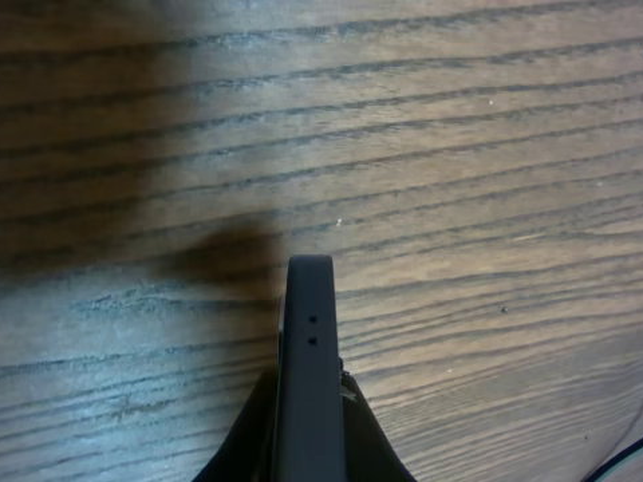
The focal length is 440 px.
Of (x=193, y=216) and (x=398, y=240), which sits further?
(x=398, y=240)

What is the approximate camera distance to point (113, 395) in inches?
4.13

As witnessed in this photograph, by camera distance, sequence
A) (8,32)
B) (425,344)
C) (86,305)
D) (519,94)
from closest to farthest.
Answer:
(8,32), (86,305), (519,94), (425,344)

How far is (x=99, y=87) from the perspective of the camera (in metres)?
0.08

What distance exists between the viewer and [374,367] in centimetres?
13.6

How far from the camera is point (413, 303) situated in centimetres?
13.1

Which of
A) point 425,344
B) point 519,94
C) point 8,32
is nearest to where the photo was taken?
point 8,32

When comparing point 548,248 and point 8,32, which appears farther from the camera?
point 548,248

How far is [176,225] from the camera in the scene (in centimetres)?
9.4

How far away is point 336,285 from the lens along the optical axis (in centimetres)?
11.8

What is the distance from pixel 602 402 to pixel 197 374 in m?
0.19

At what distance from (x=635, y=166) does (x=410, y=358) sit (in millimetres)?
99

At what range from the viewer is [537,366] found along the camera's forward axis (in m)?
0.17

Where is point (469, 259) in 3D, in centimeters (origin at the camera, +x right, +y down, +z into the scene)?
(4.5, 0.6, 13.3)

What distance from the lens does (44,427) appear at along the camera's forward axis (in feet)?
0.33

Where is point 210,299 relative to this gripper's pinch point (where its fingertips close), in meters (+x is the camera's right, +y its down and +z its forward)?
(-0.025, -0.020, 0.010)

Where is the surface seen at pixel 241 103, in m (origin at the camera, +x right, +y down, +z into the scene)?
(-0.017, -0.028, 0.090)

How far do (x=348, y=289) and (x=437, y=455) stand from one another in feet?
0.31

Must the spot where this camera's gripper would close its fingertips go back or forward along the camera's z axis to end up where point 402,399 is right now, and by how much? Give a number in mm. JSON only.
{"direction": "forward", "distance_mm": 53}

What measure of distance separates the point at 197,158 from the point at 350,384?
56 millimetres

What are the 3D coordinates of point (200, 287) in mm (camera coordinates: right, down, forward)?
(-29, 11, 102)

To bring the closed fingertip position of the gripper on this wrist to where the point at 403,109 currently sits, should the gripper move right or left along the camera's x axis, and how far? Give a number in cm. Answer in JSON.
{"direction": "right", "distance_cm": 2.2}

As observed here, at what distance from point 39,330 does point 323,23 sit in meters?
0.09

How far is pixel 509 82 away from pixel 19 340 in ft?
0.43

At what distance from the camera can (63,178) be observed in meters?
0.08

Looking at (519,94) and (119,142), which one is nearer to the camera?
(119,142)

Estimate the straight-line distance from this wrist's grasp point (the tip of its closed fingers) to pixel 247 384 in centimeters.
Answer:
3.1
